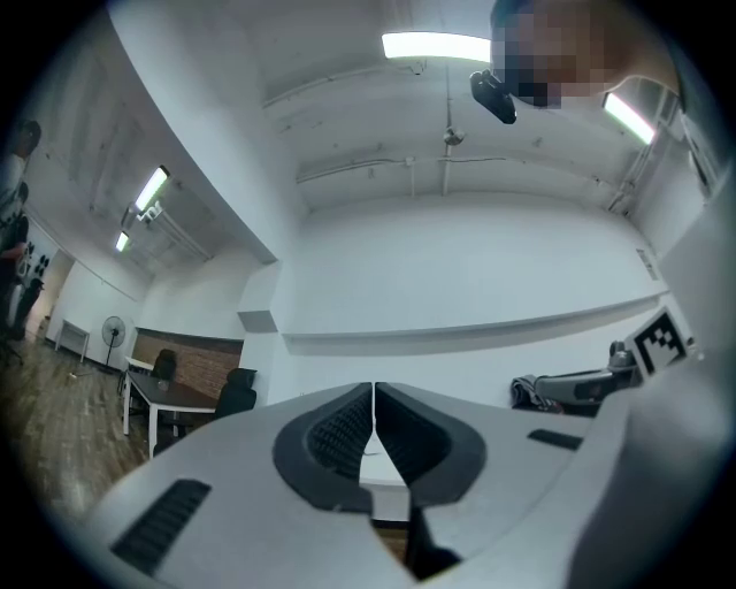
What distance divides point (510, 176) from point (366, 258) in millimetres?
1934

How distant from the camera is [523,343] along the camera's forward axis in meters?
1.033

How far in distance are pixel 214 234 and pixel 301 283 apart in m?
2.397

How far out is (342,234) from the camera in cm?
174.5

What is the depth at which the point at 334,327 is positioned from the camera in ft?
4.146

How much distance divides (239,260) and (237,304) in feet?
2.539

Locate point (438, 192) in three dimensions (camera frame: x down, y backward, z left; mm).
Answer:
(-1176, -1766, -801)

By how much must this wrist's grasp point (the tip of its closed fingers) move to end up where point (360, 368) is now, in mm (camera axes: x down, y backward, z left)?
(505, -1122, 75)

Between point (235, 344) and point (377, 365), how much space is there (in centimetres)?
159.0

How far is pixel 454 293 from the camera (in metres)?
1.193

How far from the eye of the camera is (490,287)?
45.38 inches

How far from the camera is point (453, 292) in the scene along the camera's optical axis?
1.197 meters

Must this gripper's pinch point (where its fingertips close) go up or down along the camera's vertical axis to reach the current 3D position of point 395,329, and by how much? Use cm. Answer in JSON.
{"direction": "down", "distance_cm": 19.0}

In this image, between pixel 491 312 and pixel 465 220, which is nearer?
pixel 491 312

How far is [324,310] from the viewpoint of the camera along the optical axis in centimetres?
135.1

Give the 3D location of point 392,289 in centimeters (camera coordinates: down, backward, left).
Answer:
(-3.6, -131.5, -17.7)

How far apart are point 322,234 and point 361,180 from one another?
0.752 m

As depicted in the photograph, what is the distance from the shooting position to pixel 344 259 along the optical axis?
1.563 metres

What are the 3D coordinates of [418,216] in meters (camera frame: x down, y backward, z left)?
(-0.788, -1.648, -0.493)

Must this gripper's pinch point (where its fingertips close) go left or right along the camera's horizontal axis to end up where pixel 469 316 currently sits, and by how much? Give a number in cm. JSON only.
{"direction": "right", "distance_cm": 67.9}

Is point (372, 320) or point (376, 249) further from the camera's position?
point (376, 249)

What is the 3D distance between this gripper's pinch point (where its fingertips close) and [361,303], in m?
1.205

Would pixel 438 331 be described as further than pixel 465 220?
No

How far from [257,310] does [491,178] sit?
8.957ft

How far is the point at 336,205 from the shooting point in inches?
79.80
